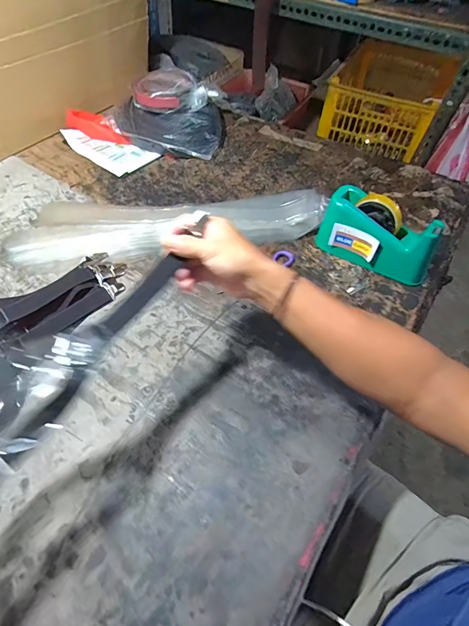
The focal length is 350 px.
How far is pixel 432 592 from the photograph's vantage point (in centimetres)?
41.8

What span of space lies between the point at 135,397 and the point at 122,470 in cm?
9.7

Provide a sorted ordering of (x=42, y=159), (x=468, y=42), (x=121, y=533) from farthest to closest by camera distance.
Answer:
(x=42, y=159) → (x=468, y=42) → (x=121, y=533)

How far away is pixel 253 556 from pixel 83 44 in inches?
42.71

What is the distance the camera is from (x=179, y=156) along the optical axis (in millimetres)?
848

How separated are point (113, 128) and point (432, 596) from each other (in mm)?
1058

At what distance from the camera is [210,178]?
2.666ft

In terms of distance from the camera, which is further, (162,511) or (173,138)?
(173,138)

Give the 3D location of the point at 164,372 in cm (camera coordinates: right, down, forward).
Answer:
(-10.5, 8.9, 52.0)

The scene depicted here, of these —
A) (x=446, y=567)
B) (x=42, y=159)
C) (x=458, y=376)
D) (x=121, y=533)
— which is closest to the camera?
(x=458, y=376)

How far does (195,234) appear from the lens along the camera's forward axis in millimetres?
408

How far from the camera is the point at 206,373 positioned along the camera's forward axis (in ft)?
1.706

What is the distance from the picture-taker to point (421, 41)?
643 millimetres

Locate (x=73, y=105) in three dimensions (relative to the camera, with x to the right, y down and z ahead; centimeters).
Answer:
(-45.6, -58.8, 98.6)

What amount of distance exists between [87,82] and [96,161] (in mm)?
291

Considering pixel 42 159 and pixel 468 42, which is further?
pixel 42 159

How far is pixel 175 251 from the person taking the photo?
1.304ft

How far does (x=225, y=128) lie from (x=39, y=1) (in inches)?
18.05

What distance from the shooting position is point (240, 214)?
728 mm

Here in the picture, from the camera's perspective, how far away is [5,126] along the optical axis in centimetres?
96.1

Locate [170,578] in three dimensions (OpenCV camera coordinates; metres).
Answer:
(-0.068, 0.286, 0.375)

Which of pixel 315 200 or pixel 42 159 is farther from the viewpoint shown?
pixel 42 159

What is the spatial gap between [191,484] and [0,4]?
919mm
